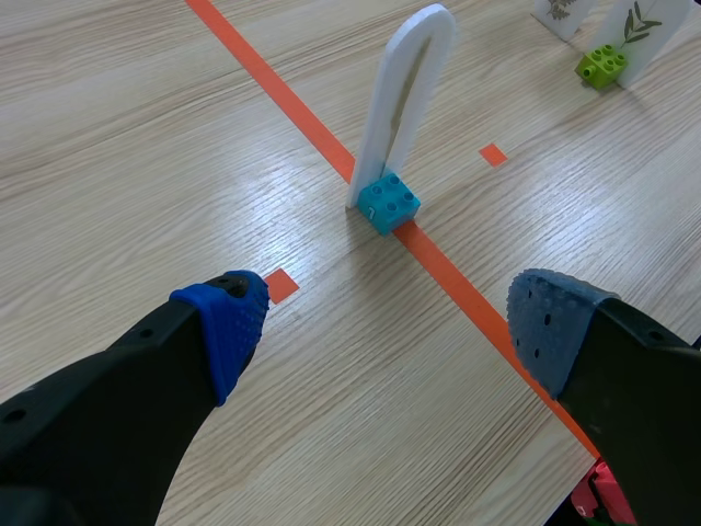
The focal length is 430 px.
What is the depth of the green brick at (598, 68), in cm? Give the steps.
Physical size ~ 4.2 cm
Opposite edges: (585, 82), (616, 51)
Size in pixels = sqrt((616 - 585)**2 + (82 - 51)**2) = 44 px
Distance from the camera = focal length * physical size / size in pixels = 430 * 4.2 / 44 = 41.0 cm
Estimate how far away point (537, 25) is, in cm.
44.0
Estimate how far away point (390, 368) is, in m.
0.27
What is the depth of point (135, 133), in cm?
32.1
